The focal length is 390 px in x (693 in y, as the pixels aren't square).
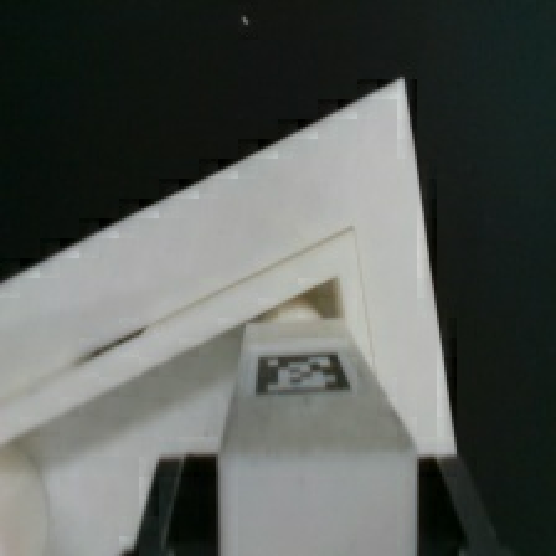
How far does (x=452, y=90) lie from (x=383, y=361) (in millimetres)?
64

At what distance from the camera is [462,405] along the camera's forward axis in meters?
0.150

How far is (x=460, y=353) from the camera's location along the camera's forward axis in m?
0.149

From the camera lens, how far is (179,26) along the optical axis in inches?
5.75

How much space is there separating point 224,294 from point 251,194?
20 millimetres

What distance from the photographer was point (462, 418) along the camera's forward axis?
15.1 centimetres

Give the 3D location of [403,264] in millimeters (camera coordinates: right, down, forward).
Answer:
(37, -2, 119)

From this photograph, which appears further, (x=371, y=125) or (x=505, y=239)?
(x=505, y=239)

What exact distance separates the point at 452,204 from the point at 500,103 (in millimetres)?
26

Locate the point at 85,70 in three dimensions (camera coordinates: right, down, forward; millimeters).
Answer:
(-74, -43, 149)

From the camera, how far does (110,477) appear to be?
0.517 feet

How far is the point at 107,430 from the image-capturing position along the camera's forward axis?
156 millimetres

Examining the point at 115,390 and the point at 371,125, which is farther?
the point at 115,390

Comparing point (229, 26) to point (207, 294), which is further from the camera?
point (229, 26)

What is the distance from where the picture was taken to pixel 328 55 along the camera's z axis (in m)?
0.144

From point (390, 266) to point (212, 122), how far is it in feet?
0.239

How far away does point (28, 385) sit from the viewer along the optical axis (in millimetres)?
129

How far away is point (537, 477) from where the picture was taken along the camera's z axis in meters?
0.151

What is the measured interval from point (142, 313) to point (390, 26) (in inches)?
4.05

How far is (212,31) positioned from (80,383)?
8.3 cm

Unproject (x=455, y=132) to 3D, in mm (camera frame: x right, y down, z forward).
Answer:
(63, -29, 143)
